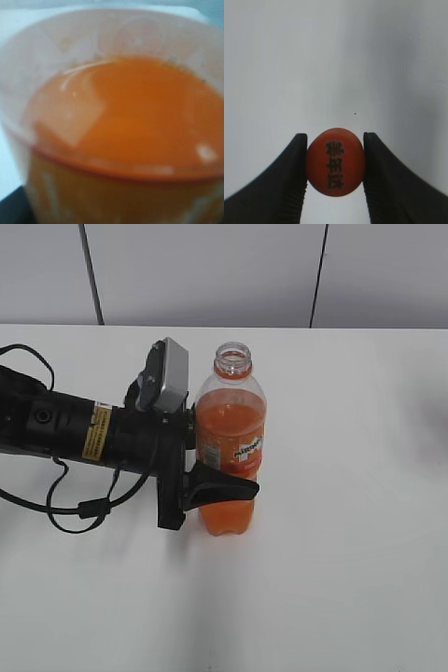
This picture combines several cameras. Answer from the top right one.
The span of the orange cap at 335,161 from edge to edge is 26 mm.
